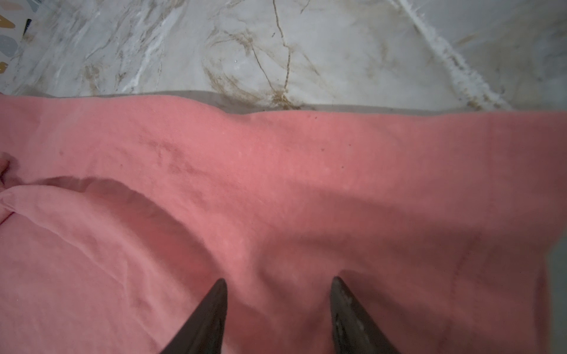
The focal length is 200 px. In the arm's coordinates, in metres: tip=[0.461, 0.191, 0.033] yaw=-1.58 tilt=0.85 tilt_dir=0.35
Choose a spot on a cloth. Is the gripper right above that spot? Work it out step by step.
Cloth: pixel (160, 194)
Going straight down, the gripper lands at: (284, 284)
Gap right in the picture ≈ -0.097 m
Gap up in the picture ≈ 0.053 m
Picture right, in the arm's axes = (cos(yaw), sin(yaw)) = (cos(-1.58), sin(-1.58)) = (-0.009, -1.000)
Picture up, in the arm's axes = (-sin(yaw), cos(yaw)) = (1.000, -0.009)
Move = gap right × picture right + gap up × picture up = -0.097 × (-0.009, -1.000) + 0.053 × (1.000, -0.009) = (0.054, 0.097) m
Goal = tip + move = (0.461, 0.191) + (0.054, 0.097) = (0.515, 0.288) m
Distance to move = √(0.054² + 0.097²) = 0.111 m
Lined up (within 0.02 m)? 0.111 ≥ 0.02, so no
